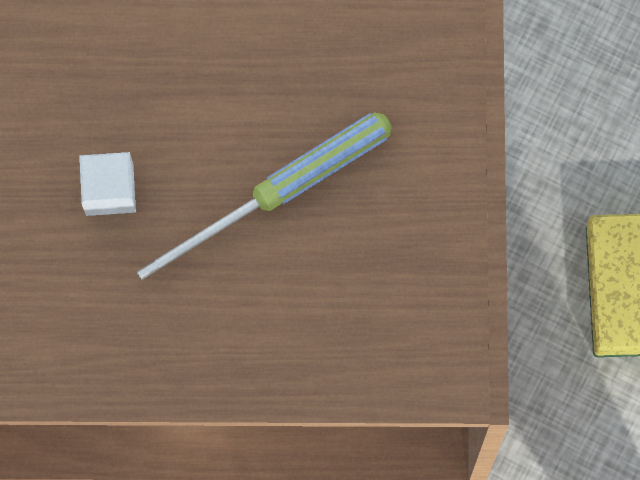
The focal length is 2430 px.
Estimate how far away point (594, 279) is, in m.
1.660
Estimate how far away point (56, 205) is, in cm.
114.6
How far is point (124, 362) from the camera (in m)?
1.127
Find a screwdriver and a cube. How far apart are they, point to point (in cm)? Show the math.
Screwdriver: at (294, 179), depth ≈ 113.4 cm
Cube: at (107, 184), depth ≈ 112.4 cm
Difference across the image ≈ 8.6 cm
Depth difference = 113.4 - 112.4 = 1.0 cm
Straight-line distance = √(difference across the image² + depth difference²) = √(8.6² + 1.0²) = 8.7 cm
